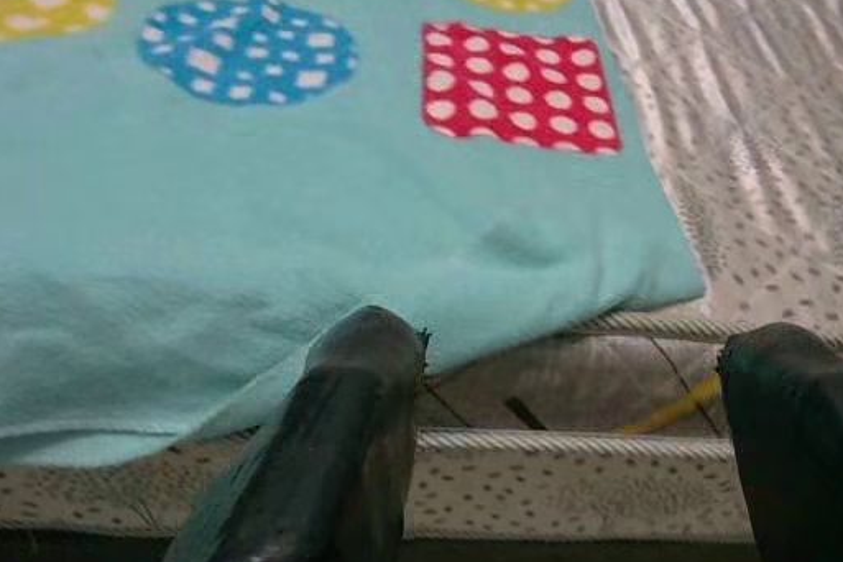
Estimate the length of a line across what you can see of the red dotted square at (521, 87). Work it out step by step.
Actual size ≈ 13.6 cm
Edge pixels: (422, 76), (610, 98)
Size in pixels = √((610 - 422)² + (98 - 76)²) = 189 px
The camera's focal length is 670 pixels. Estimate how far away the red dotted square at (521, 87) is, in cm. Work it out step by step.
Depth = focal length × actual size / size in pixels = 670 × 13.6 / 189 = 48.2 cm
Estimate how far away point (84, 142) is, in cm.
34.4
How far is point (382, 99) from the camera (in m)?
0.424
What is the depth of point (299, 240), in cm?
32.7
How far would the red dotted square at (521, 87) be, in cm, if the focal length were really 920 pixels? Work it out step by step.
Depth = focal length × actual size / size in pixels = 920 × 13.6 / 189 = 66.2 cm
